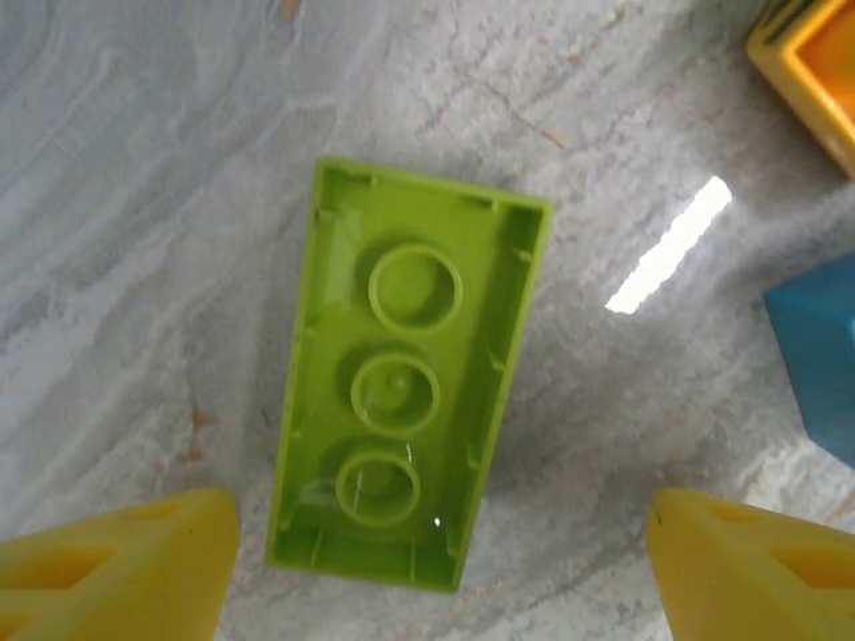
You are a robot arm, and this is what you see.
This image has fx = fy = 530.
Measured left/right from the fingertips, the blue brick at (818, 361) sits 58 millimetres right.
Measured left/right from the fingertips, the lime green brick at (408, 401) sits 5 millimetres left.
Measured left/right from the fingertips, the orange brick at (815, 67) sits 46 millimetres right.
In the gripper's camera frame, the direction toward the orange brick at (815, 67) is up.
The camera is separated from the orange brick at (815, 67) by 65 millimetres.
